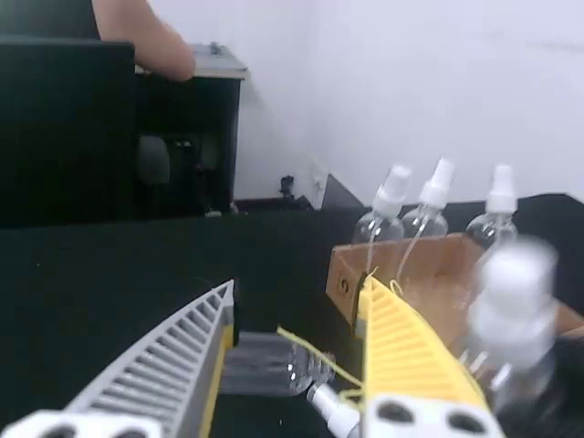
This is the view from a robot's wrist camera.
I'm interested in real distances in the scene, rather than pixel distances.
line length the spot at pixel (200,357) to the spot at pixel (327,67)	140.4 cm
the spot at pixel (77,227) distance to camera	47.5 cm
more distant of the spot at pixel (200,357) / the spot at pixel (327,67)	the spot at pixel (327,67)
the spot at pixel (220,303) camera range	11.7 cm
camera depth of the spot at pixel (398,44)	104.1 cm
